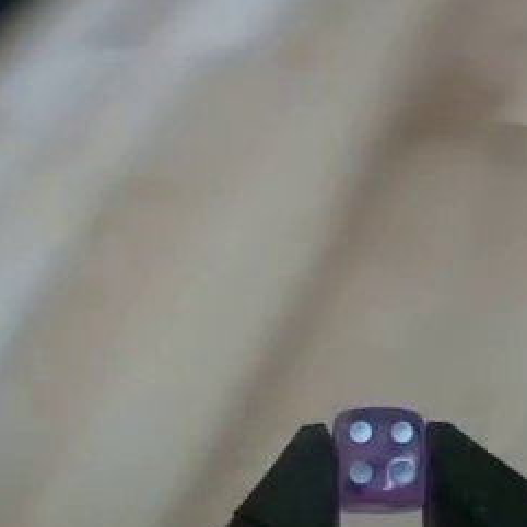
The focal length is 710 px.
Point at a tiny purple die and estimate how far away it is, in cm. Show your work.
Position in the image: (379, 431)
Edges: (380, 407), (380, 510)
Size in the image = 510 - 407 = 103 px
Real size ~ 1.5 cm
Distance from the camera = focal length * real size / size in the image = 710 * 1.5 / 103 = 10.3 cm
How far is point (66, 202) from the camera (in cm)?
30.5
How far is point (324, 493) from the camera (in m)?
0.08
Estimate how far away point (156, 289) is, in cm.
27.6
